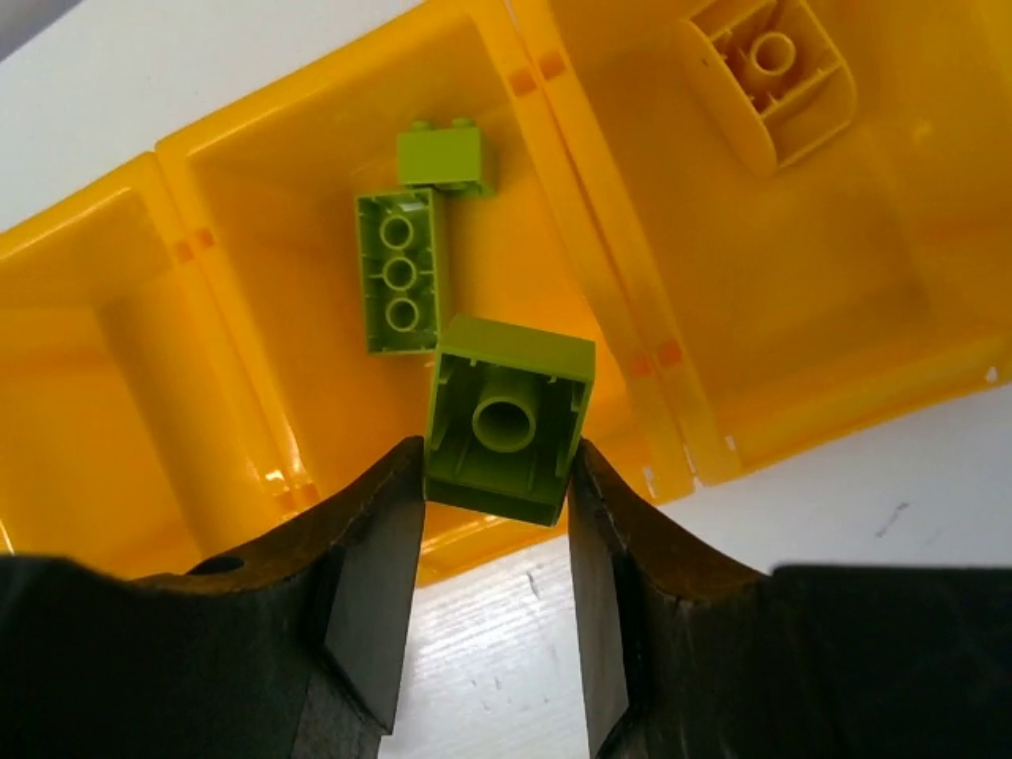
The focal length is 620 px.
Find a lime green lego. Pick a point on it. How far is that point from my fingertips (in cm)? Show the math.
Where the fingertips would meet: pixel (496, 453), depth ≈ 14.9 cm
Lime green lego: pixel (511, 386), depth ≈ 13.7 cm
Ahead = object depth − fingertip depth = 13.7 − 14.9 = -1.2 cm
Right of the fingertips ≈ 0.4 cm
Down from the fingertips ≈ -1.6 cm
Distance = √(ahead² + right² + down²) = √((-1.2)² + 0.4² + (-1.6)²) = 2.0 cm
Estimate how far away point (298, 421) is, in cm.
19.7
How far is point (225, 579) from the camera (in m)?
0.067
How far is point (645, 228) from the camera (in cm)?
24.4
